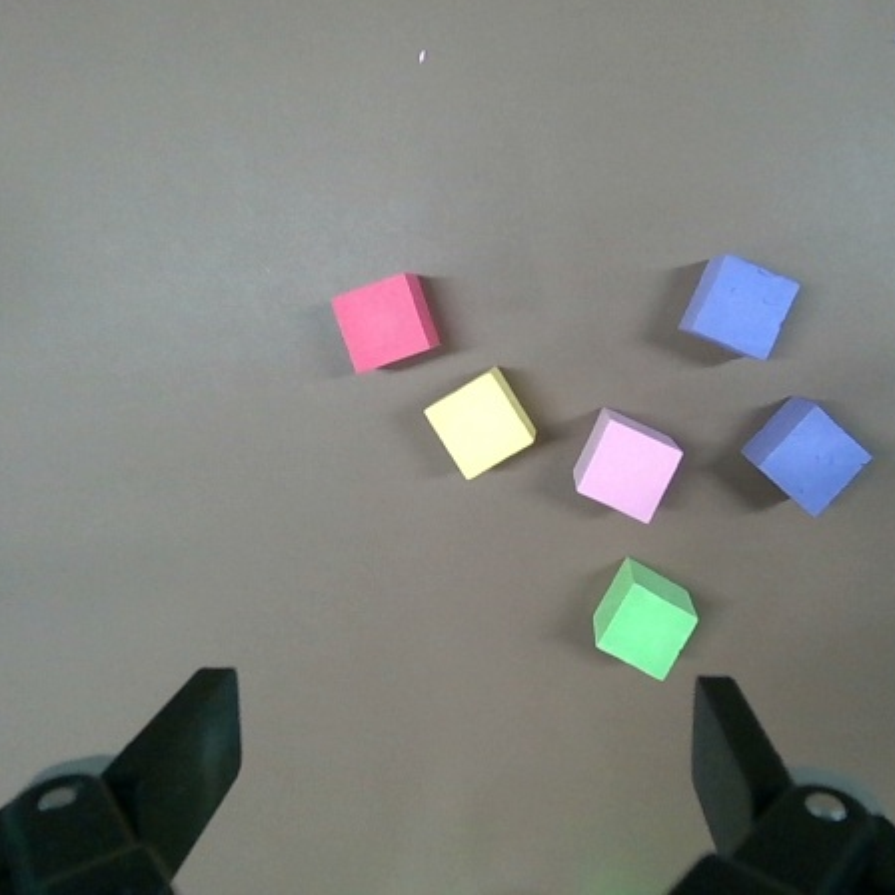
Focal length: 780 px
A list of the two items meant to run from right to left was accidentally written left to right. Which item heads that mistaken list, the purple block located at (800,450) or the yellow block located at (480,420)? Answer: the yellow block
If the pink block located at (626,464) were slid straight toward the purple block located at (800,450), would it move left or right across the image? Answer: right
Which side of the yellow block located at (480,420) is the midpoint between the yellow block located at (480,420) and the pink block located at (626,464), left or right? Answer: right
